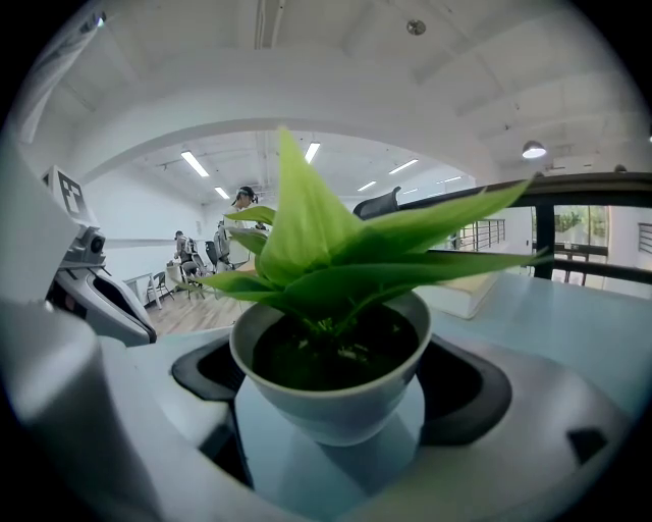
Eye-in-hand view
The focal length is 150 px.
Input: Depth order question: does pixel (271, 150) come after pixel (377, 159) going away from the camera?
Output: No
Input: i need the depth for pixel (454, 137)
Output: Approximately 2.34 m
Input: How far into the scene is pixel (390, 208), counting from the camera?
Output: Approximately 0.61 m
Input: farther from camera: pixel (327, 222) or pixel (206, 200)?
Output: Pixel (206, 200)
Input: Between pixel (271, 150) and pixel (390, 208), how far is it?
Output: Approximately 4.41 m
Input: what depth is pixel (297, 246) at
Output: Approximately 0.09 m
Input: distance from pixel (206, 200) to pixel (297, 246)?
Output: Approximately 7.43 m
